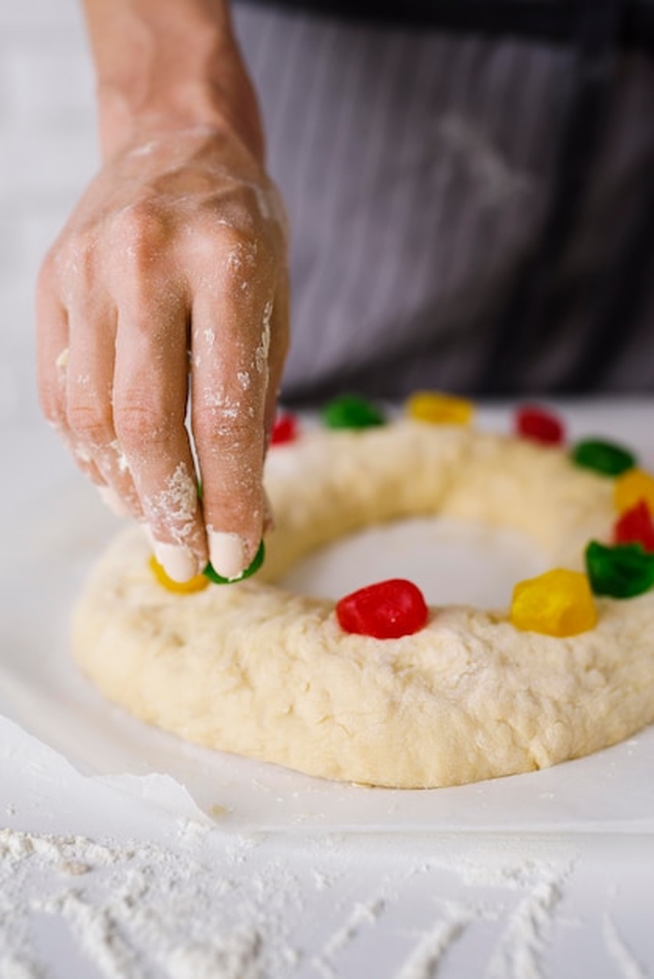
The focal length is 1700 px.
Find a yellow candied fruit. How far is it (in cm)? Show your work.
Position in the image: (554, 604)
Endpoints: (512, 606), (593, 602)
Size in pixels = √((593 - 512)² + (606 - 602)²) = 81 px
Physical size ≈ 2.6 cm
Depth = focal length · physical size / size in pixels = 1700 · 2.6 / 81 = 54.6 cm
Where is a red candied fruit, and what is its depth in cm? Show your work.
Position in the image: (384, 610)
Endpoints: (337, 615), (426, 606)
Size in pixels = √((426 - 337)² + (615 - 606)²) = 89 px
Physical size ≈ 2.8 cm
Depth = focal length · physical size / size in pixels = 1700 · 2.8 / 89 = 53.5 cm
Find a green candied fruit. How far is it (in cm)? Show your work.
Position in the image: (603, 457)
Endpoints: (573, 451), (636, 462)
Size in pixels = √((636 - 573)² + (462 - 451)²) = 64 px
Physical size ≈ 2.6 cm
Depth = focal length · physical size / size in pixels = 1700 · 2.6 / 64 = 69.1 cm
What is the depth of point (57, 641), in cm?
59.2
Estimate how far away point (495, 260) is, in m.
0.76
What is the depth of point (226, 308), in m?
0.48
